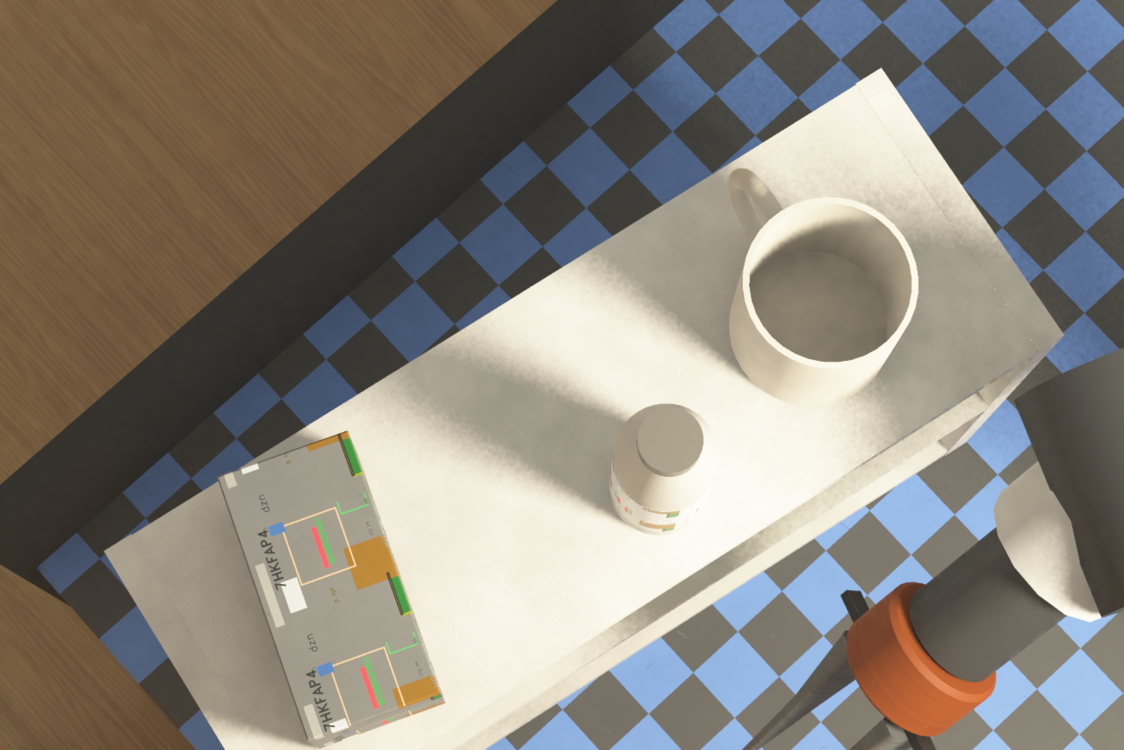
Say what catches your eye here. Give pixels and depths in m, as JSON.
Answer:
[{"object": "bottle", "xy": [663, 468], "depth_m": 1.239}, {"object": "mug", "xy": [817, 293], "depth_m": 1.398}]

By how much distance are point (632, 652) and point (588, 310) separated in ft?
1.165

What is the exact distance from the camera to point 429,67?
247.6 cm

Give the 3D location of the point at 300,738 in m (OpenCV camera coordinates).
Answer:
(-0.129, 0.179, 1.360)

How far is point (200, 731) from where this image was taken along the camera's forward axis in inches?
66.75

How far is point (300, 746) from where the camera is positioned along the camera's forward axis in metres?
1.359

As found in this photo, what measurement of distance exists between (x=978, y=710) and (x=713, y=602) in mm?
176

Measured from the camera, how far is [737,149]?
1766mm

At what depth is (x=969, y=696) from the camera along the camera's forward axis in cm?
135.0

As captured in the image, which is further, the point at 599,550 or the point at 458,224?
the point at 458,224

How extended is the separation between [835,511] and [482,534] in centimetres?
38.9

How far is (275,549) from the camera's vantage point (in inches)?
51.38

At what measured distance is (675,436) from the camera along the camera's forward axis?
1242 millimetres

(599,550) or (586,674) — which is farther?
(586,674)

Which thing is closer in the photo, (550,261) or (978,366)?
(978,366)

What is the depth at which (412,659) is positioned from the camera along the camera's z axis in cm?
129.6

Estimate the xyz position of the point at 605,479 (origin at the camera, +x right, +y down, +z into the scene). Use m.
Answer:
(0.022, 0.052, 1.384)

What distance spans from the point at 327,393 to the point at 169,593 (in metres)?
0.378
